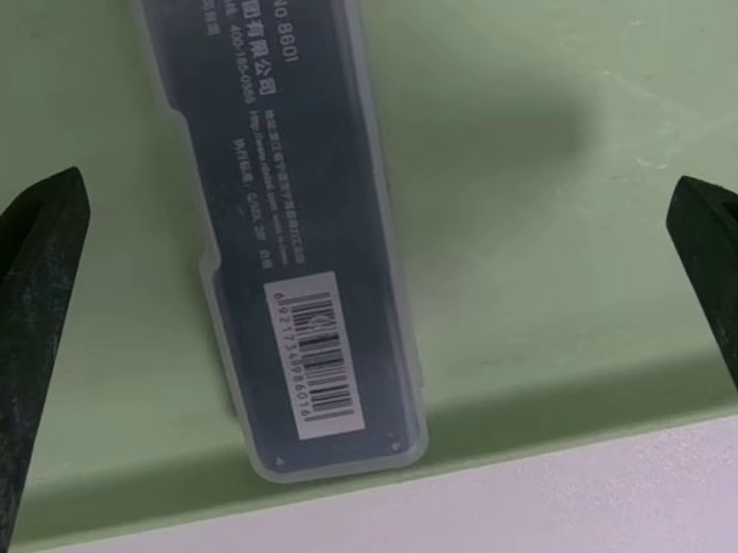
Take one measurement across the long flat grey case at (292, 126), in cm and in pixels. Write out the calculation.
Real span ≈ 3.2 cm
Opposite edges: (188, 144), (374, 113)
Span in the image = √((374 - 188)² + (144 - 113)²) = 189 px
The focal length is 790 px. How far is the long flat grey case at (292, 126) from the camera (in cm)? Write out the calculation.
Distance = focal length · real span / span in the image = 790 · 3.2 / 189 = 13.4 cm
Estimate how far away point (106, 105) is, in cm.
14.4
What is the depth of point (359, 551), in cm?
18.4
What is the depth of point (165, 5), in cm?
12.4
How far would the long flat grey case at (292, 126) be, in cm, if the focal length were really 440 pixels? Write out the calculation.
Distance = focal length · real span / span in the image = 440 · 3.2 / 189 = 7.4 cm
